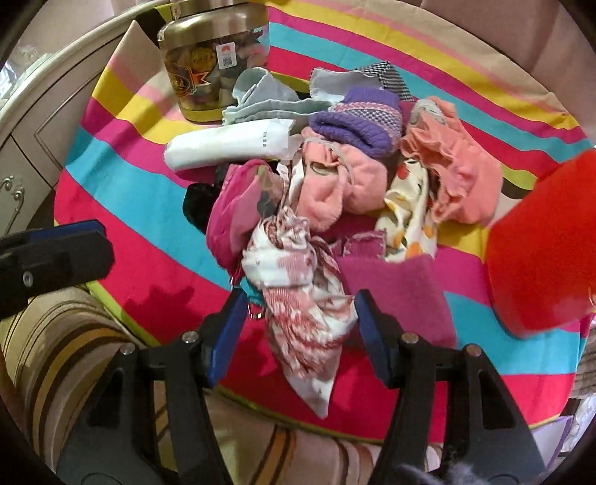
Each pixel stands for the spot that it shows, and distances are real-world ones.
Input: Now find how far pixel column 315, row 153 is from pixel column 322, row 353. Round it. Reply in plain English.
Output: Just about 0.13 metres.
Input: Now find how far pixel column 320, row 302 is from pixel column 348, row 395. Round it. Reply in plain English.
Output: Just about 0.08 metres.
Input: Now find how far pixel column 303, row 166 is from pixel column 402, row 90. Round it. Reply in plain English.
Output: Just about 0.20 metres.
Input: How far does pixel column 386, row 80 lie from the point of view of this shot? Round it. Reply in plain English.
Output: I'd estimate 0.22 metres.
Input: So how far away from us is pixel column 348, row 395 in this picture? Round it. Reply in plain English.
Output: I'd estimate 0.13 metres.
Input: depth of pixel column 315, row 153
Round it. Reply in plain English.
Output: It's about 0.16 metres away.
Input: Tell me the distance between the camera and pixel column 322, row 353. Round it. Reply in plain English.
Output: It's 0.10 metres away.
